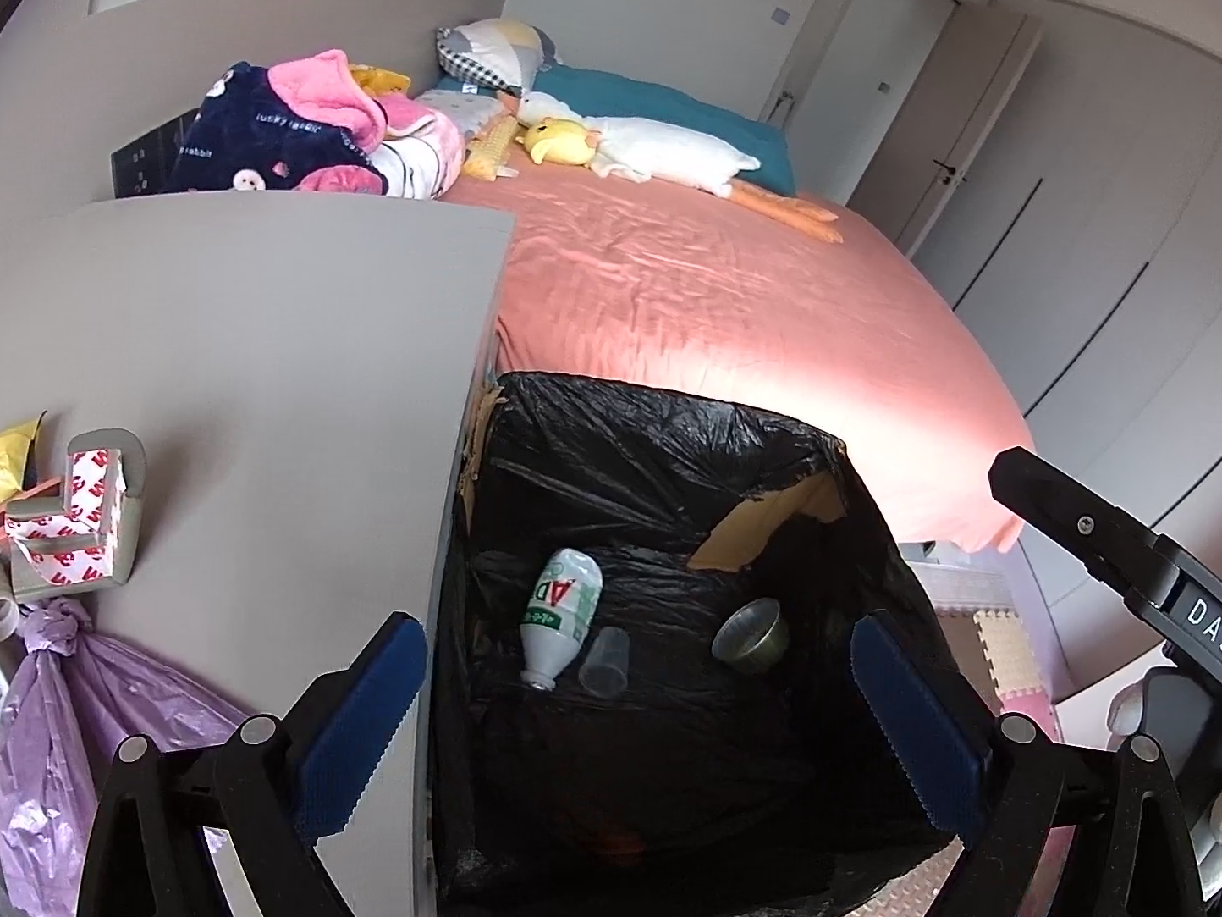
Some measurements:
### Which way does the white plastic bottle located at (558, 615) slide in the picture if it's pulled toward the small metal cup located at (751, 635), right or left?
right

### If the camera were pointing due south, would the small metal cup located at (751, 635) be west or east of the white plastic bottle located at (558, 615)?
west

